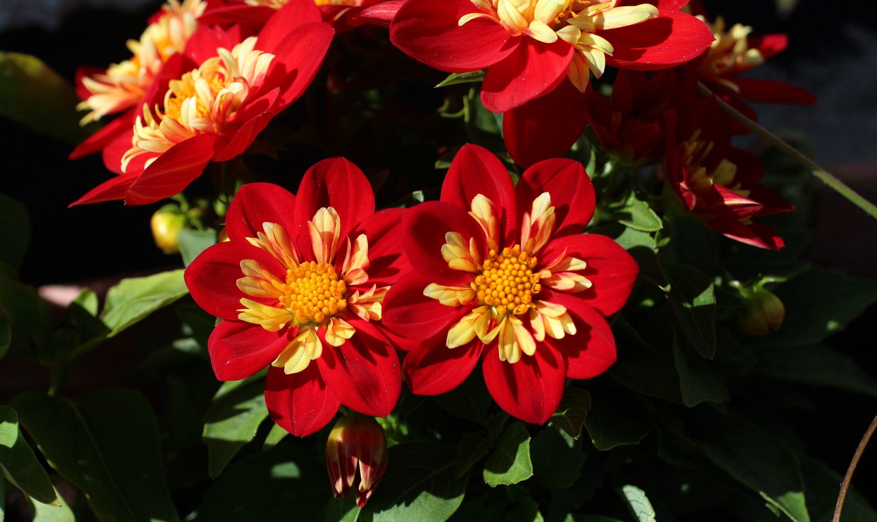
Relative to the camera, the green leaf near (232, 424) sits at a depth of 31.5 cm.
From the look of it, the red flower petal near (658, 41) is 26.1 cm from the camera.
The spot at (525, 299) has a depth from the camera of 25.4 cm.
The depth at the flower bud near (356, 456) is 27.5 cm.
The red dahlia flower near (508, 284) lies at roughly 25.4 cm from the camera.
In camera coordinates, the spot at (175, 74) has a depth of 30.8 cm.
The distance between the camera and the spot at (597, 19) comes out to 25.8 cm.
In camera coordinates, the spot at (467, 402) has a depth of 30.7 cm.
